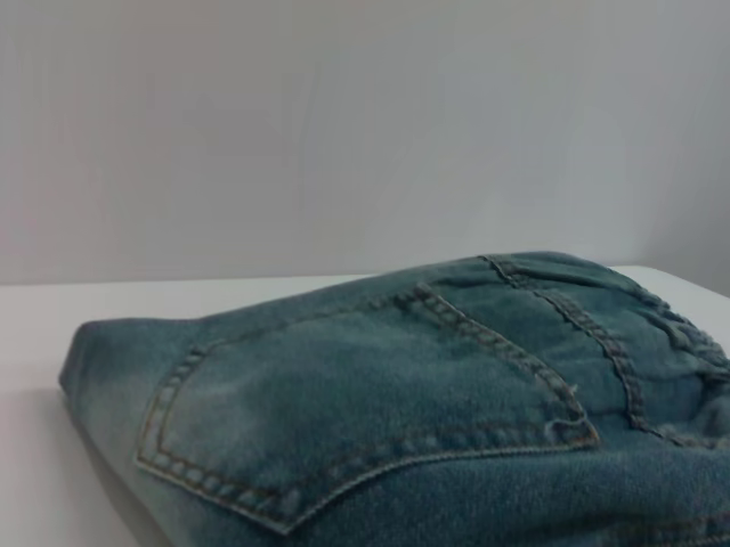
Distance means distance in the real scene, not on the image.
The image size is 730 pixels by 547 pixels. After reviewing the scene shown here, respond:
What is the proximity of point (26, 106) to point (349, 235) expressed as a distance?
224mm

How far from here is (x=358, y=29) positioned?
43.5cm

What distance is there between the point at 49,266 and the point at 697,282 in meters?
0.672

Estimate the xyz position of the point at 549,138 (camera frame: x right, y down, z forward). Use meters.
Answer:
(0.155, -0.112, 0.565)

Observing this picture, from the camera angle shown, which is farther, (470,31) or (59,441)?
(470,31)

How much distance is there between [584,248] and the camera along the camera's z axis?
64.0 centimetres

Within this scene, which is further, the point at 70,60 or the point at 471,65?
the point at 471,65

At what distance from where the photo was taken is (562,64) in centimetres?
54.2

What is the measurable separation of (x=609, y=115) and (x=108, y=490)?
0.504 metres

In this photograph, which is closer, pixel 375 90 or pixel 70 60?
pixel 70 60

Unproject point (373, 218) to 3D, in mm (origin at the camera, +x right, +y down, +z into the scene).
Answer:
(12, -42, 501)

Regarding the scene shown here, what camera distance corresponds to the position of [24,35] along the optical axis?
329 mm

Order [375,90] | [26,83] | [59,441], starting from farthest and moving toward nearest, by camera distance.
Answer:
[375,90] → [26,83] → [59,441]

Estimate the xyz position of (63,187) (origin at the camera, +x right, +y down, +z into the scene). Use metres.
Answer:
(-0.154, -0.047, 0.366)

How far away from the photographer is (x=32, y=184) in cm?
35.7

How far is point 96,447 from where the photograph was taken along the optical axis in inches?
9.96

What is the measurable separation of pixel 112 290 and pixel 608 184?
0.437m

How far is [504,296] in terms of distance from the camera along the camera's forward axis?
0.331m

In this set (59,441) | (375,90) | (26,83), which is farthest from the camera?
(375,90)

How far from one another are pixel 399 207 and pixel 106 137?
218 millimetres

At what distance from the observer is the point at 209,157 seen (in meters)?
0.407

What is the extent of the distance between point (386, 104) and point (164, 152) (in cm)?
15.7

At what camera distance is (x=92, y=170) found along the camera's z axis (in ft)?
1.219
